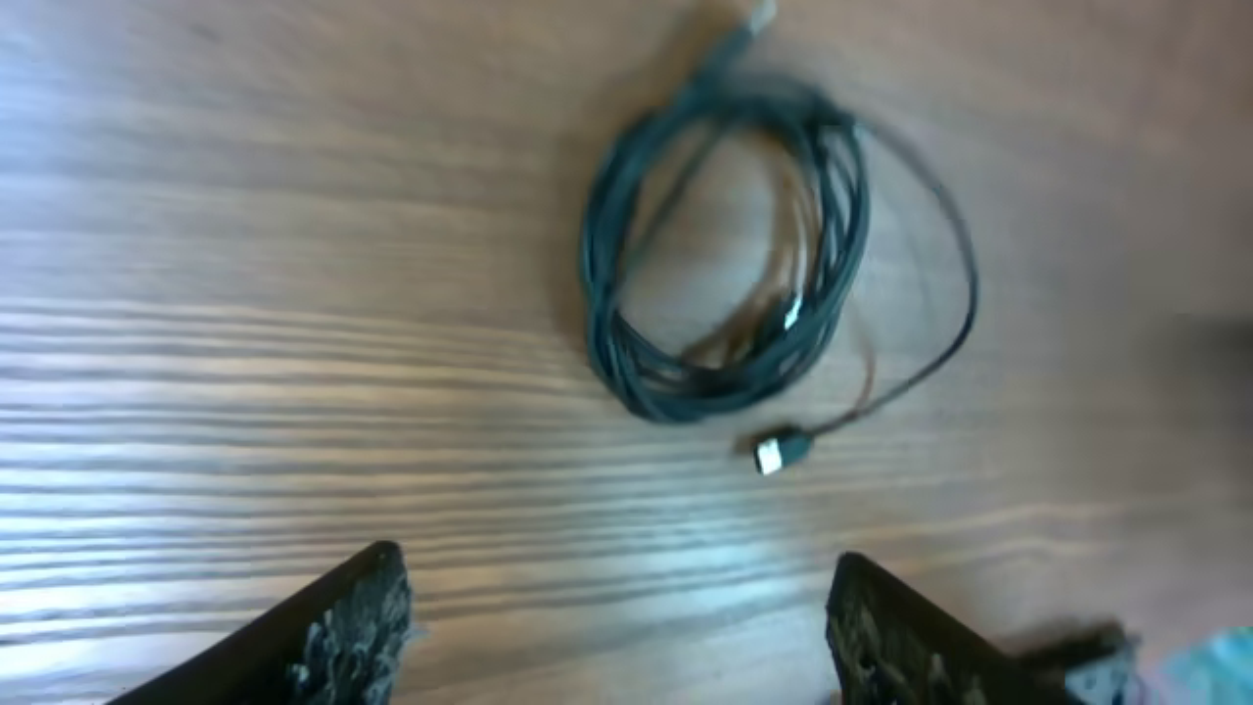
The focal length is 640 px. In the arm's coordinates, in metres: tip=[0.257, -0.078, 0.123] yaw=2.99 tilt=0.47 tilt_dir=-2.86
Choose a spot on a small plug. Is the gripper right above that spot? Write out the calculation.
Small plug: at (780, 449)
Going straight down, the gripper lands at: (452, 352)
Error right in the picture ≈ 0.145 m
Error up in the picture ≈ -0.060 m
Picture right, in the arm's axes = (cos(yaw), sin(yaw)) = (cos(2.99), sin(2.99)) = (-0.989, 0.151)
Picture up, in the arm's axes = (-sin(yaw), cos(yaw)) = (-0.151, -0.989)
Move = error right × picture right + error up × picture up = 0.145 × (-0.989, 0.151) + (-0.060) × (-0.151, -0.989) = (-0.134, 0.081) m
Goal = tip + move = (0.257, -0.078) + (-0.134, 0.081) = (0.123, 0.003) m
Distance to move = √((-0.134)² + 0.081²) = 0.157 m
Lined up (within 0.02 m)? 0.157 ≥ 0.02, so no
